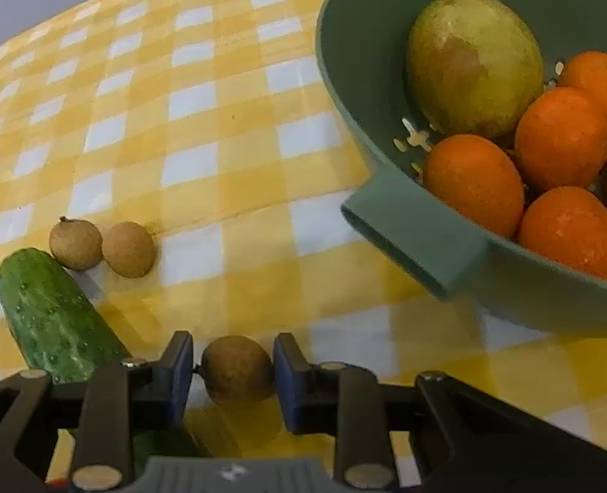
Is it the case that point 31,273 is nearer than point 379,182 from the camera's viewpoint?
No

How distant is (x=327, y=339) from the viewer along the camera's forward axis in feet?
0.55

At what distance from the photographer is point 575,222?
13.0 centimetres

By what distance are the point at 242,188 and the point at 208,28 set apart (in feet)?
0.54

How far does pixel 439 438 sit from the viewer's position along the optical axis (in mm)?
73

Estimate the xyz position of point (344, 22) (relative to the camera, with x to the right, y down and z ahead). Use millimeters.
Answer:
(17, -80, 153)

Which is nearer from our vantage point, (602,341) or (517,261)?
(517,261)

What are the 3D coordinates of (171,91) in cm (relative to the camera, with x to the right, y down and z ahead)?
(-8.1, -9.7, 26.8)

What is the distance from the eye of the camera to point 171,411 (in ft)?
0.31

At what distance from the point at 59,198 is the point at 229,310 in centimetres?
13.6

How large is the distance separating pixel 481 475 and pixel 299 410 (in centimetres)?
4.5

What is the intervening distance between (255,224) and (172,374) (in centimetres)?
10.6

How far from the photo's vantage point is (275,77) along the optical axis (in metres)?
0.26

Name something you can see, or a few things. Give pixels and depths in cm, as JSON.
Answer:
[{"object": "green bowl", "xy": [418, 226], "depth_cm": 9.3}]

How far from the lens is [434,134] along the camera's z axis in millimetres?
202

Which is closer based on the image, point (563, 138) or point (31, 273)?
point (563, 138)

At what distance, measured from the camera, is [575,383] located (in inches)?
5.41

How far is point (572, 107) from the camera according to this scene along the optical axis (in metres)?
0.14
